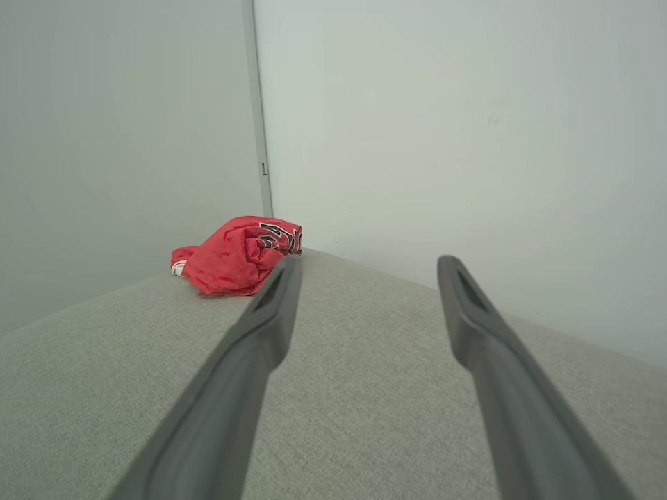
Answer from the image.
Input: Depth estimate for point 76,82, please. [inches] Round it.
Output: 26 inches.
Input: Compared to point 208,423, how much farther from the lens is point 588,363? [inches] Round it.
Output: 11 inches.
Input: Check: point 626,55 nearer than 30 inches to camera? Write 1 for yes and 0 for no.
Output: 1
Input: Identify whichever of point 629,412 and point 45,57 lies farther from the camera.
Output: Point 45,57.
